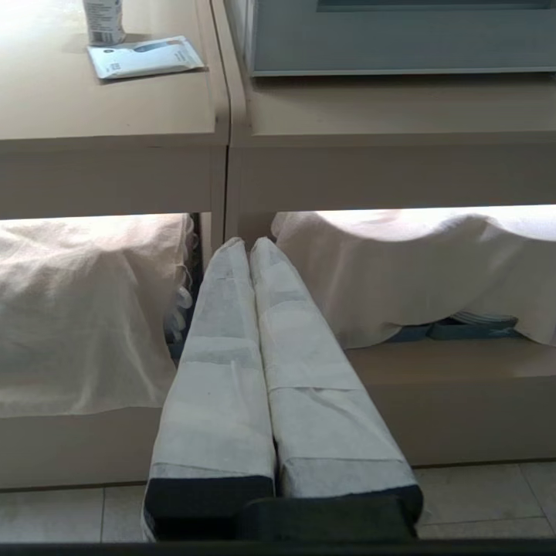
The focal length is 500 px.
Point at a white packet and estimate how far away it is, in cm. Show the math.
Position in the image: (154, 56)
Endpoints: (93, 64), (195, 52)
Apparent span = sqrt((195 - 93)^2 + (64 - 52)^2) = 103 px
True span: about 12.0 cm
Distance = focal length * true span / apparent span = 500 * 12.0 / 103 = 58.3 cm
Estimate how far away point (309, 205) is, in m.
0.563
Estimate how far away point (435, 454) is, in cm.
110.2
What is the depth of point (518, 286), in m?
0.813
